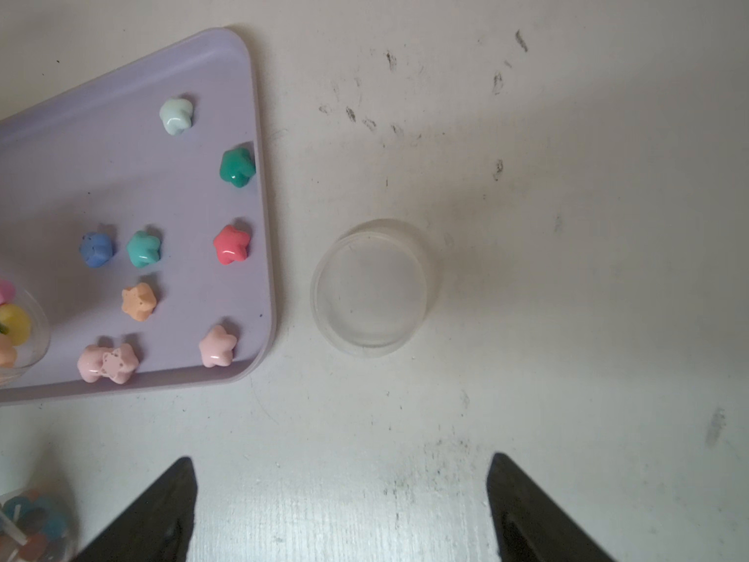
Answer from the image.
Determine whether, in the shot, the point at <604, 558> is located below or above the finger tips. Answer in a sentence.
The point at <604, 558> appears below the finger tips in the shot.
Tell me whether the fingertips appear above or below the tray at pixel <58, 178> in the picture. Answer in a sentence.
The fingertips appear below the tray at pixel <58, 178> in the picture.
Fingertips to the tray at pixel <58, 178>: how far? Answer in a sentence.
Measured at the fingertips, my distance to the tray at pixel <58, 178> is 325 millimetres.
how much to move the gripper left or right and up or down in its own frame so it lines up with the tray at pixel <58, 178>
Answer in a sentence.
To line the gripper up with the tray at pixel <58, 178> in its own frame, it should move 234 millimetres to the left and 42 millimetres up.
